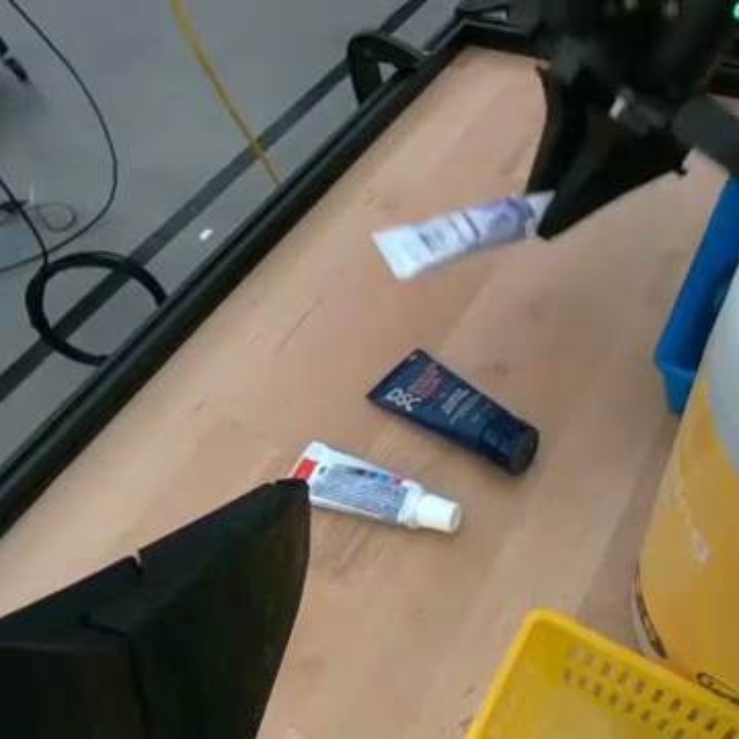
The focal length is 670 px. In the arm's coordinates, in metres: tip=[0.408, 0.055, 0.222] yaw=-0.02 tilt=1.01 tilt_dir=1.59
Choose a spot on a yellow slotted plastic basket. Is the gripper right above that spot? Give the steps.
Yellow slotted plastic basket: pixel (575, 688)
Where the gripper would land: below the image
Offset right in the image ~ 0.025 m
Offset up in the image ~ 0.017 m
Image right, in the arm's axes = (cos(yaw), sin(yaw)) = (cos(-0.02), sin(-0.02)) = (1.000, -0.020)
Image up, in the arm's axes = (-sin(yaw), cos(yaw)) = (0.020, 1.000)
Move = offset right * image right + offset up * image up = 0.025 * (1.000, -0.020) + 0.017 * (0.020, 1.000) = (0.025, 0.017) m
Goal = tip + move = (0.408, 0.055) + (0.025, 0.017) = (0.433, 0.072) m
Distance to move = sqrt(0.025**2 + 0.017**2) = 0.030 m
Lined up (within 0.02 m)? 0.030 >= 0.02, so no
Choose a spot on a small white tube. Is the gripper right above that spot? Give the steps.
Small white tube: pixel (425, 245)
Where the gripper would land: below the image
Offset right in the image ~ -0.037 m
Offset up in the image ~ 0.206 m
Image right, in the arm's axes = (cos(yaw), sin(yaw)) = (cos(-0.02), sin(-0.02)) = (1.000, -0.020)
Image up, in the arm's axes = (-sin(yaw), cos(yaw)) = (0.020, 1.000)
Move = offset right * image right + offset up * image up = -0.037 * (1.000, -0.020) + 0.206 * (0.020, 1.000) = (-0.033, 0.207) m
Goal = tip + move = (0.408, 0.055) + (-0.033, 0.207) = (0.375, 0.262) m
Distance to move = sqrt((-0.033)**2 + 0.207**2) = 0.210 m
Lined up (within 0.02 m)? 0.210 >= 0.02, so no
